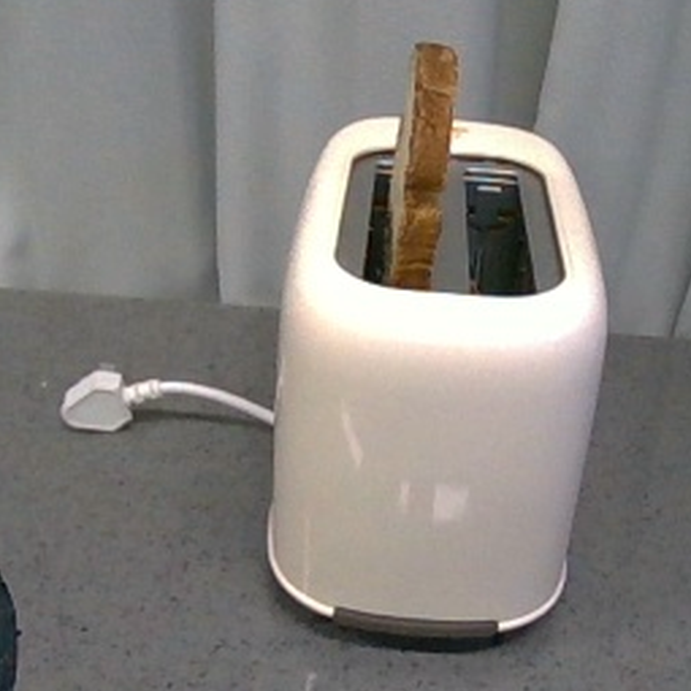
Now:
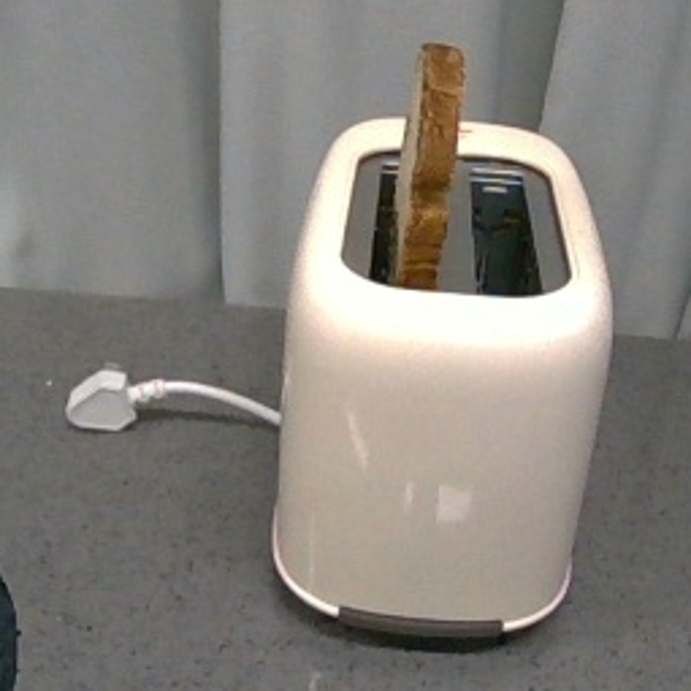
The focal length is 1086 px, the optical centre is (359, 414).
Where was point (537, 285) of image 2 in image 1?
[531, 285]
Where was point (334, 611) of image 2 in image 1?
[329, 611]
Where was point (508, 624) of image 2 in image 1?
[503, 624]
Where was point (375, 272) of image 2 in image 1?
[369, 271]
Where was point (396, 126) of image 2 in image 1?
[391, 125]
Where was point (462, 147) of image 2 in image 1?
[455, 146]
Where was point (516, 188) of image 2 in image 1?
[510, 187]
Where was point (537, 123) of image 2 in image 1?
[532, 122]
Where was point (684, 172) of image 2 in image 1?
[679, 170]
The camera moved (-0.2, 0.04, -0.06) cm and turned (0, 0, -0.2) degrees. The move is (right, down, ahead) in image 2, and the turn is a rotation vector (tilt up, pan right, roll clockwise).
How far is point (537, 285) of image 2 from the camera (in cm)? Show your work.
Match in image 1: (531, 285)
Lens distortion: small
Without the rotation = (531, 285) rotated by (0, 0, 0.2) degrees = (531, 286)
Disparity in x = 531 - 537 = -6 px, too small to triangulate
Depth by eye ~ 44.1 cm
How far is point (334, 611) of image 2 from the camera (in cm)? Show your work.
Match in image 1: (329, 611)
Lens distortion: small
Without the rotation = (329, 611) rotated by (0, 0, 0.2) degrees = (328, 611)
Disparity in x = 328 - 334 = -6 px, too small to triangulate
Depth by eye ~ 46.7 cm
